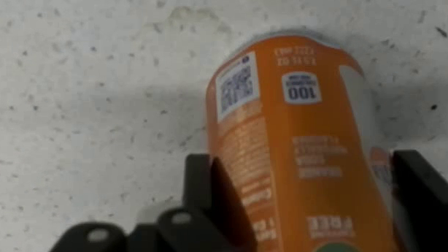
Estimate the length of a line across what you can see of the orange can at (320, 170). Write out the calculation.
True size ≈ 4.7 cm
Endpoints: (224, 195), (387, 153)
Size in the image = sqrt((387 - 224)^2 + (195 - 153)^2) = 168 px
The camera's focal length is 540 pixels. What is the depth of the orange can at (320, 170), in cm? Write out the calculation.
Distance from the camera = focal length * true size / size in the image = 540 * 4.7 / 168 = 15.1 cm
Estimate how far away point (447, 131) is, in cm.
20.9
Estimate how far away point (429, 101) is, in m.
0.20
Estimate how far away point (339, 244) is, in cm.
12.3
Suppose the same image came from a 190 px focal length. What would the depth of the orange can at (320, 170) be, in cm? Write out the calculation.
Distance from the camera = focal length * true size / size in the image = 190 * 4.7 / 168 = 5.3 cm
